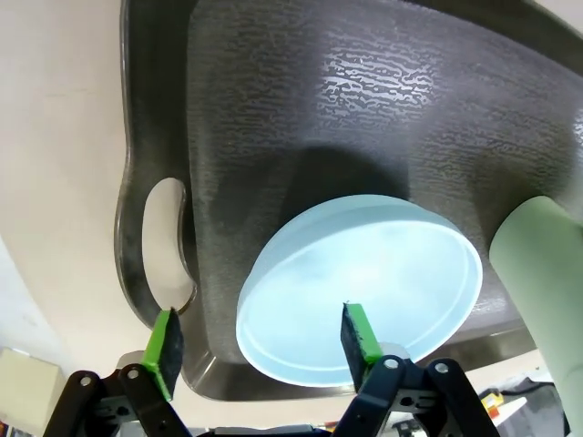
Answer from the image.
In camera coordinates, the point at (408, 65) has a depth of 12.7 cm.
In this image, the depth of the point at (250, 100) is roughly 13.1 cm.
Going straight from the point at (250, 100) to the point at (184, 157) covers 3.9 cm.
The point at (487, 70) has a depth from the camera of 12.8 cm.
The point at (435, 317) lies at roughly 16.6 cm from the camera.
